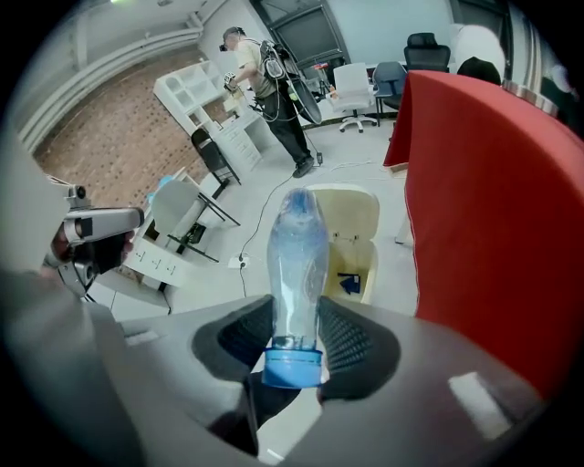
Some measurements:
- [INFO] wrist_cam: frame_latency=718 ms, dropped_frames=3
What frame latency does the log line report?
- The log line reports a frame latency of 718 ms.
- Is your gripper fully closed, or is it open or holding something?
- Closed around a bottle
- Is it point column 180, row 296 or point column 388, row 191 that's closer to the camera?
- Point column 388, row 191.
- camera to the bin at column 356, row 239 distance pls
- 41 centimeters.
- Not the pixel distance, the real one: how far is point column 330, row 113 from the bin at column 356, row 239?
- 237 centimeters.
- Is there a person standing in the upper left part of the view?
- Yes, a person is standing there, wearing a cap and dark trousers.
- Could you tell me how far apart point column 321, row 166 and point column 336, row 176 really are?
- 26 centimeters.
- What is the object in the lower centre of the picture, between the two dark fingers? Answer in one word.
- Bottle
